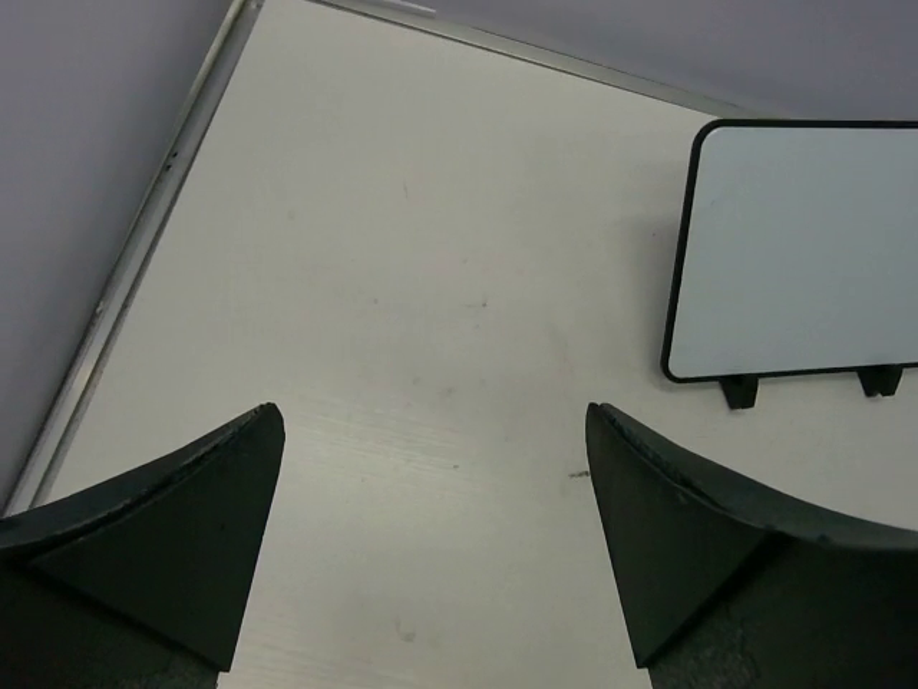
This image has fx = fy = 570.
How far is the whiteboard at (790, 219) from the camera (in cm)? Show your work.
Actual span ≈ 20.9 cm
Opposite edges: (790, 122), (790, 372)
Span in pixels = 372 - 122 = 250 px
Depth = focal length * actual span / span in pixels = 570 * 20.9 / 250 = 47.7 cm
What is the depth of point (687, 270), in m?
0.443
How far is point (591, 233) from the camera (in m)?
0.540
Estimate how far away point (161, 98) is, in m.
0.532
